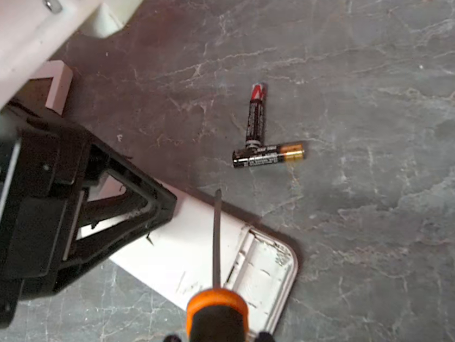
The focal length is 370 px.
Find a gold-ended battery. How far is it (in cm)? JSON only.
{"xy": [288, 151], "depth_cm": 22.0}
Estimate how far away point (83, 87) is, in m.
0.306
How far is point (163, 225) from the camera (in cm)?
21.8
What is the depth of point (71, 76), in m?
0.306
